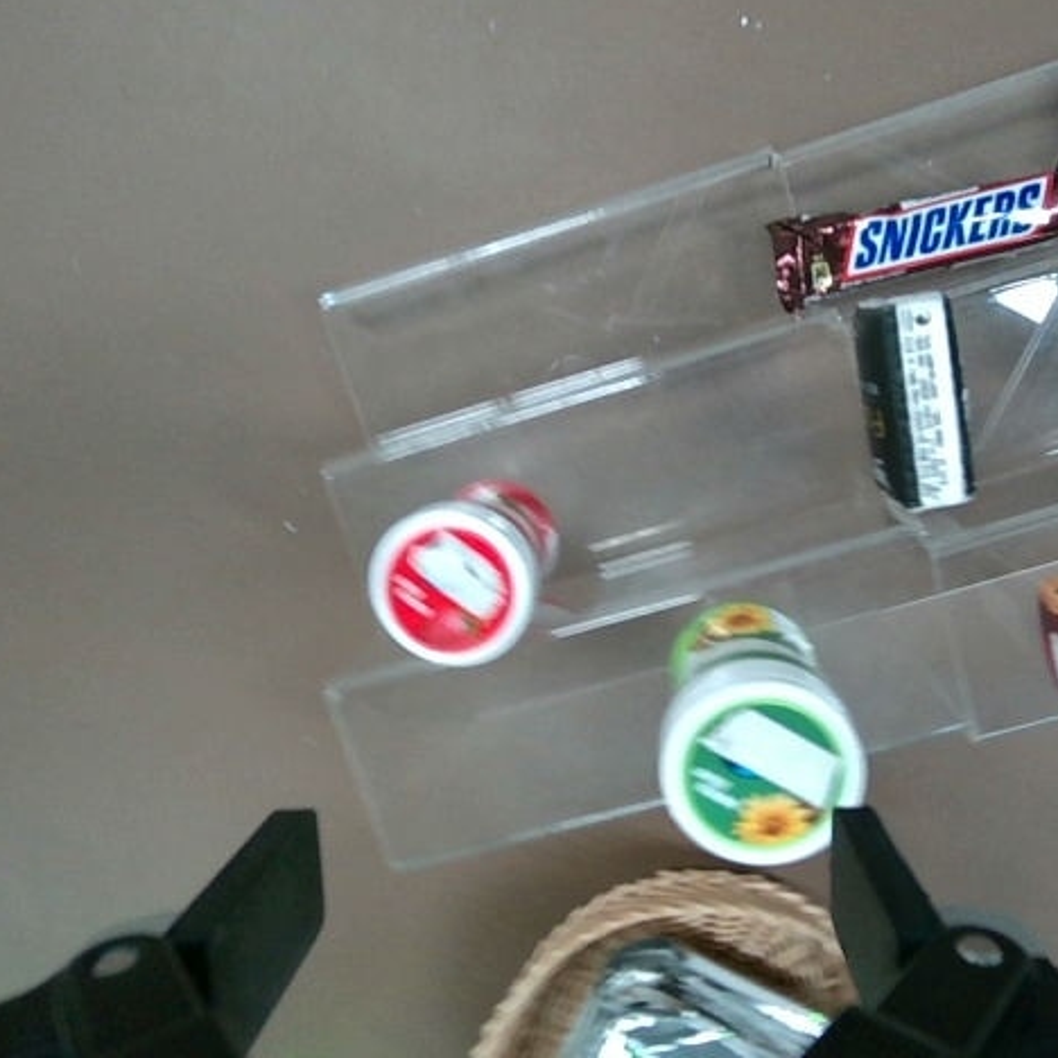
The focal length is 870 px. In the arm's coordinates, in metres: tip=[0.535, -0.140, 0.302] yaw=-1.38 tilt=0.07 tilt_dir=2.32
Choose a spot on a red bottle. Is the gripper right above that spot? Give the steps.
Red bottle: pixel (451, 579)
Spot straight below the gripper: (651, 521)
Gap right in the image: about -0.061 m
Gap up in the image: about 0.010 m (measured parallel to the ground, though from here the point appears below the landing spot)
Image right, in the arm's axes = (cos(yaw), sin(yaw)) = (cos(-1.38), sin(-1.38)) = (0.190, -0.982)
Image up, in the arm's axes = (-sin(yaw), cos(yaw)) = (0.982, 0.190)
Move = gap right * image right + gap up * image up = -0.061 * (0.190, -0.982) + 0.010 * (0.982, 0.190) = (-0.002, 0.062) m
New position = tip + move = (0.535, -0.140) + (-0.002, 0.062) = (0.533, -0.078) m
Length of the move = sqrt((-0.002)^2 + 0.062^2) = 0.062 m
Lined up (within 0.02 m)? 0.062 >= 0.02, so no
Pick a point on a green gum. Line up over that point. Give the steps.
Green gum: pixel (760, 753)
Spot straight below the gripper: (651, 521)
Gap right in the image: about 0.038 m
Gap up in the image: about -0.024 m
Image right, in the arm's axes = (cos(yaw), sin(yaw)) = (cos(-1.38), sin(-1.38)) = (0.190, -0.982)
Image up, in the arm's axes = (-sin(yaw), cos(yaw)) = (0.982, 0.190)
Move = gap right * image right + gap up * image up = 0.038 * (0.190, -0.982) + (-0.024) * (0.982, 0.190) = (-0.016, -0.042) m
New position = tip + move = (0.535, -0.140) + (-0.016, -0.042) = (0.519, -0.182) m
Length of the move = sqrt((-0.016)^2 + (-0.042)^2) = 0.045 m
Lined up before the move (within 0.02 m)? 0.045 >= 0.02, so no
